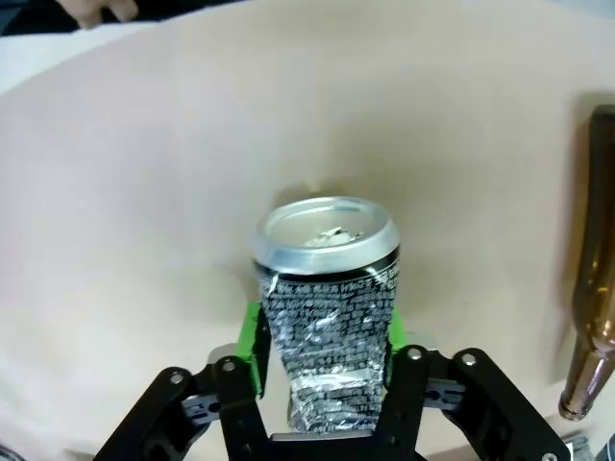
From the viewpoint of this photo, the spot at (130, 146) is 126 mm away.
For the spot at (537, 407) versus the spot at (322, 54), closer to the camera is the spot at (322, 54).
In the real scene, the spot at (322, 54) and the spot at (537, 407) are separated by 224 mm, point to point.
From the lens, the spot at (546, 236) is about 126 mm away.
